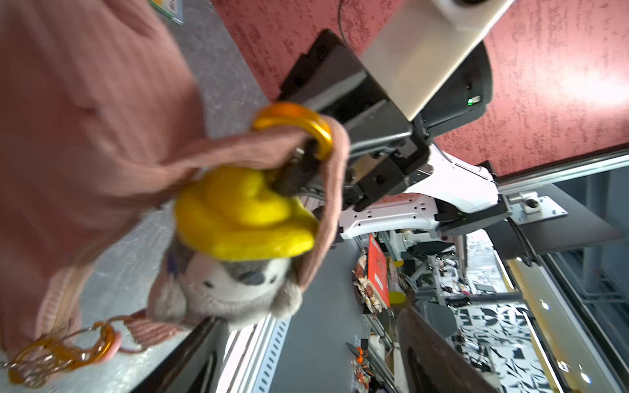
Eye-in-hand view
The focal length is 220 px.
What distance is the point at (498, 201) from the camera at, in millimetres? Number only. 359
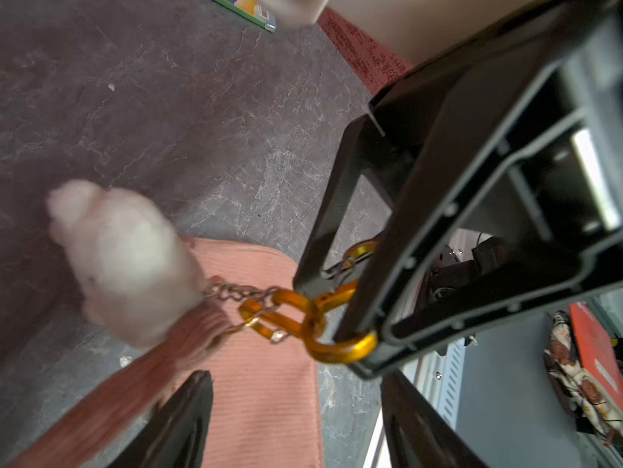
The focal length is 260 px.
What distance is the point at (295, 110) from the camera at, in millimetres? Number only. 403
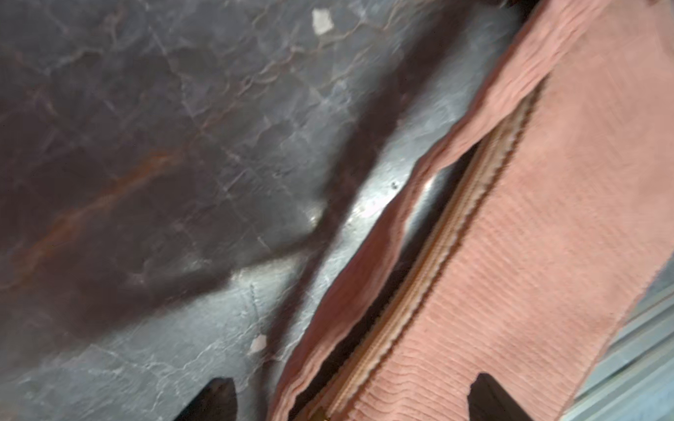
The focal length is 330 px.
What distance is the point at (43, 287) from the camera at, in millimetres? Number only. 107
